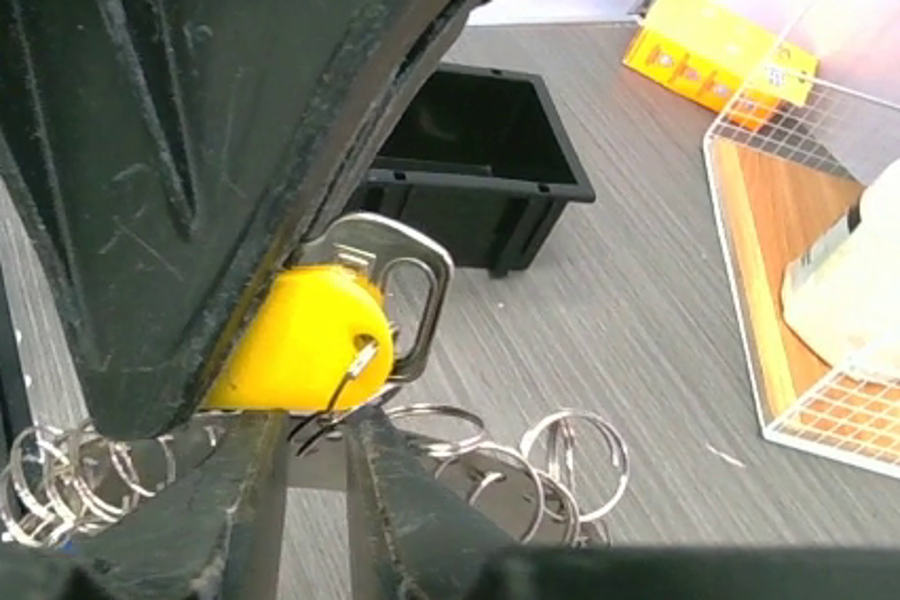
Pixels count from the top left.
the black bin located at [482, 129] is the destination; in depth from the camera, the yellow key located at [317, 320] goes farther
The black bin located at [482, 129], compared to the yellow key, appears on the right side in the image.
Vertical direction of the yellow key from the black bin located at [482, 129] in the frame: down
